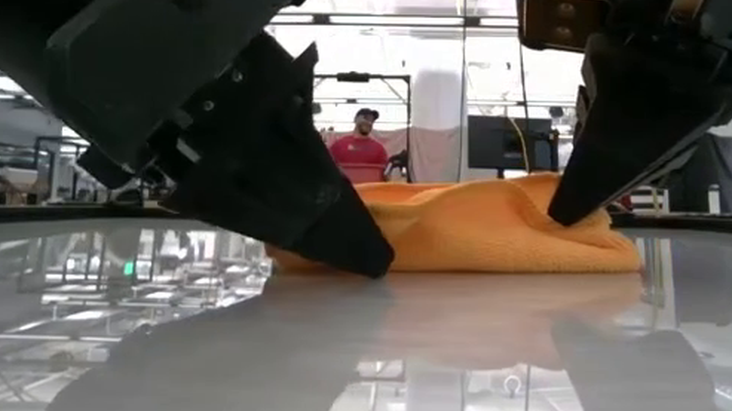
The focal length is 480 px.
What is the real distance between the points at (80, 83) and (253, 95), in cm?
5.1
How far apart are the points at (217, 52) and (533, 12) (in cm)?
21.4
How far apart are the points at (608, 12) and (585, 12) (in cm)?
1.0
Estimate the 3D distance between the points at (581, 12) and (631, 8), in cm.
2.9
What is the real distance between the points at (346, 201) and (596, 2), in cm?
16.5
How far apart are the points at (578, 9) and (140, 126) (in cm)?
22.6
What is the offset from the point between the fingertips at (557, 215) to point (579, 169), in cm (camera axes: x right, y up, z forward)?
0.8, 2.0, -0.4
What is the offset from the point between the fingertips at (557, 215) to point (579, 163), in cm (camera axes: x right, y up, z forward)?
0.8, 2.3, -0.3
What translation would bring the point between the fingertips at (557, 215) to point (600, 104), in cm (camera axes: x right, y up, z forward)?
1.7, 4.8, -0.3
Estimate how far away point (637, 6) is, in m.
0.215
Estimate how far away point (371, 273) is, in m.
0.160
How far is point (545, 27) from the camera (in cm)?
26.2
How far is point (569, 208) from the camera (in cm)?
20.7
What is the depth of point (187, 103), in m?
0.113
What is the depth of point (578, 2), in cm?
23.8
